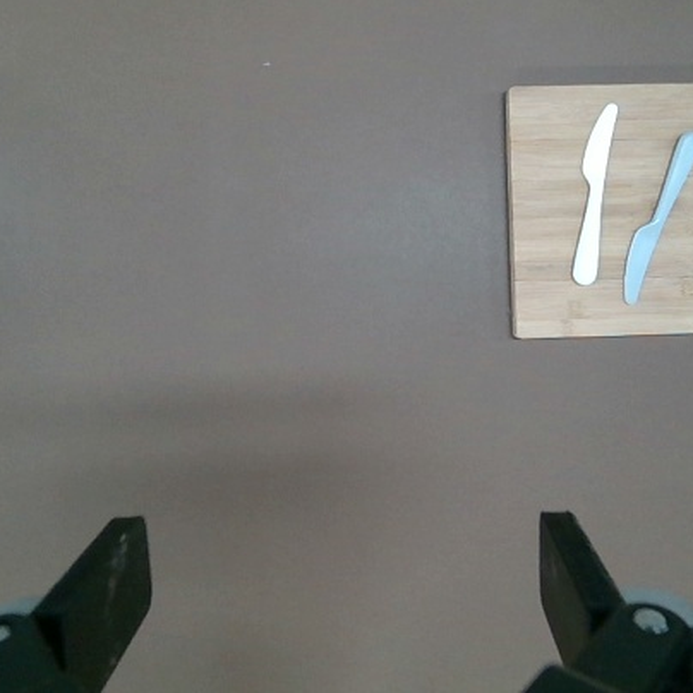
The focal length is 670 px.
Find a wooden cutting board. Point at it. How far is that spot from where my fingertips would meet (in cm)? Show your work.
Where the fingertips would meet: at (344, 525), depth ≈ 16.4 cm
Wooden cutting board: at (680, 208), depth ≈ 62.9 cm
Forward = object depth − fingertip depth = 62.9 − 16.4 = 46.5 cm
Right of the fingertips ≈ 28.8 cm
Down from the fingertips ≈ -13.2 cm
Distance = √(forward² + right² + down²) = √(46.5² + 28.8² + (-13.2)²) = 56.3 cm
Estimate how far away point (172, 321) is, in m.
0.627
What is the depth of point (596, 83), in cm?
64.0
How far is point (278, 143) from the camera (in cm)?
63.1
